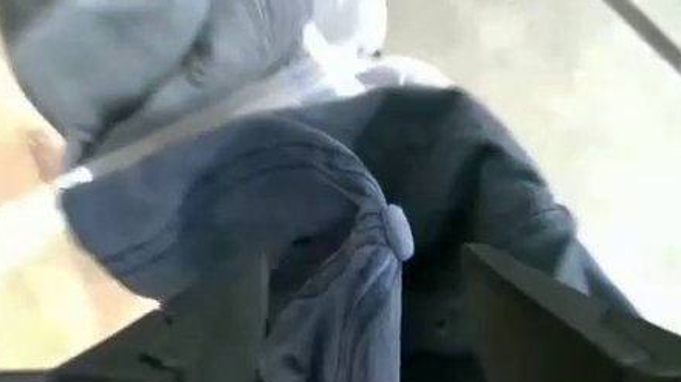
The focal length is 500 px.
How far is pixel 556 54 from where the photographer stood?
5.032ft

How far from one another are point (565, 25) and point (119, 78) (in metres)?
1.670

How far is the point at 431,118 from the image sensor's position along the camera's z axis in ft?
0.624

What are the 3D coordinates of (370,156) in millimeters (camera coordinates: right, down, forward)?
(12, -14, 209)

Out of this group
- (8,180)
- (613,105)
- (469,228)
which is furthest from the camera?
(613,105)

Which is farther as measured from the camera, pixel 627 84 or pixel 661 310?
pixel 627 84

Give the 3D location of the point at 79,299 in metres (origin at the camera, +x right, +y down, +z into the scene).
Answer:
(-0.182, 0.075, 0.345)

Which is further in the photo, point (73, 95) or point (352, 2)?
point (352, 2)

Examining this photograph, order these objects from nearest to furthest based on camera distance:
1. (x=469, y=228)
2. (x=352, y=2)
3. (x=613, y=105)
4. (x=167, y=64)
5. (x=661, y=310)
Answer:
1. (x=469, y=228)
2. (x=167, y=64)
3. (x=352, y=2)
4. (x=661, y=310)
5. (x=613, y=105)

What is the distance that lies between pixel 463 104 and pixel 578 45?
1585 mm

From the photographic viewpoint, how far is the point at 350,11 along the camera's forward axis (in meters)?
0.271

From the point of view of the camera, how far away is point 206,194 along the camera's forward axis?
0.633 ft

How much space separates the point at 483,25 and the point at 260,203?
154.4 cm

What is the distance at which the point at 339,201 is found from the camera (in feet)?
0.570

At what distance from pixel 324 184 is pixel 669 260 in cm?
139.7

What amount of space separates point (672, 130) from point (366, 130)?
5.096 ft

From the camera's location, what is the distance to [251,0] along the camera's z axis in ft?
0.723

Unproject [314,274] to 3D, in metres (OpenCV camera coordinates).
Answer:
(-0.009, 0.030, 0.180)

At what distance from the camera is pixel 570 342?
0.069 m

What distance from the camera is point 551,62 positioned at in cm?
152.2

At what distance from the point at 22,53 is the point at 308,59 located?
122 millimetres

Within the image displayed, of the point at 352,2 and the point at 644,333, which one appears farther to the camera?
the point at 352,2

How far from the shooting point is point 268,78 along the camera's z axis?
0.233 m
